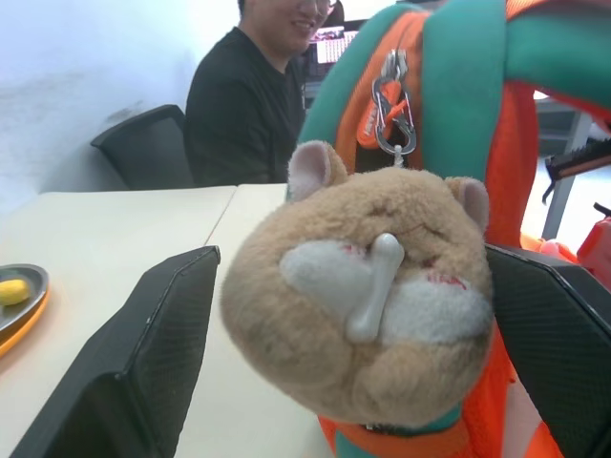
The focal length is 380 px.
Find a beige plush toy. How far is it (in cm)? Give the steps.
Pixel: (357, 291)
Endpoints: (235, 258), (491, 321)
Size in the image = sqrt((491 - 235)^2 + (321 - 258)^2) = 264 px
Physical size ≈ 6.1 cm
Depth = focal length * physical size / size in the image = 380 * 6.1 / 264 = 8.8 cm
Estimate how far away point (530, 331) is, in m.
0.075
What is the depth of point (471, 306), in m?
0.083
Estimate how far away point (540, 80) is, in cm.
12.0
